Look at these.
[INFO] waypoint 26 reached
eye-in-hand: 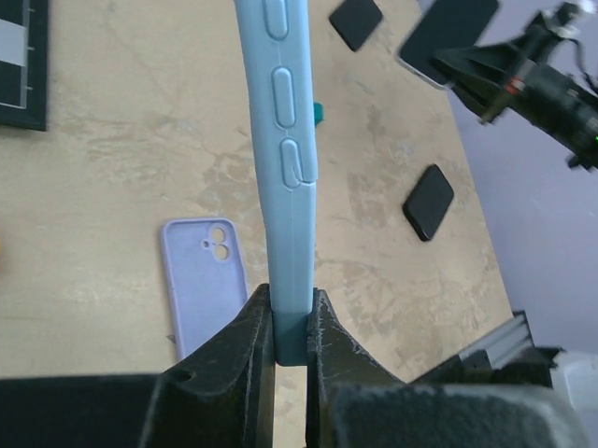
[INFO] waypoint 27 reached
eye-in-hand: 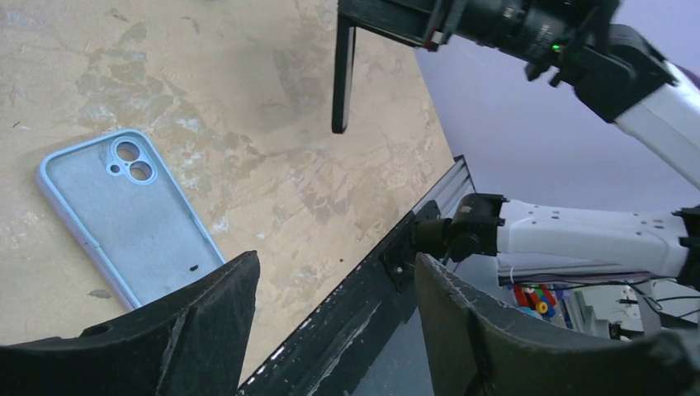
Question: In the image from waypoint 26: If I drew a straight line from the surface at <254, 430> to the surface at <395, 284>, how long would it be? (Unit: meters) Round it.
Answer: 0.52 metres or so.

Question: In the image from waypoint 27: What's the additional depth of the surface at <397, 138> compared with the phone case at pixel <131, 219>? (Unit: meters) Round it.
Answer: Something like 0.35 metres.

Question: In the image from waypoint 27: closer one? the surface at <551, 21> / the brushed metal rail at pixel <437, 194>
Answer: The nearer one is the surface at <551, 21>.

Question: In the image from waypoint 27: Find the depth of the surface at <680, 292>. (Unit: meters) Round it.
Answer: It's about 0.68 metres away.

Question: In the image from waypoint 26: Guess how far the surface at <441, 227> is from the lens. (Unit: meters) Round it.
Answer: It's 0.68 metres away.

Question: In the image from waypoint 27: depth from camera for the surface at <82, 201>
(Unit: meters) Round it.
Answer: The surface at <82, 201> sits about 0.25 metres away.

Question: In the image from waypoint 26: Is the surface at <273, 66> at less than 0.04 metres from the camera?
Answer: no

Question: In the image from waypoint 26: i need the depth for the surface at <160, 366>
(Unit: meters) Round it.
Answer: I'd estimate 0.34 metres.

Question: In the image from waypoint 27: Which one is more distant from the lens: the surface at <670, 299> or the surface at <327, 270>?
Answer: The more distant is the surface at <670, 299>.

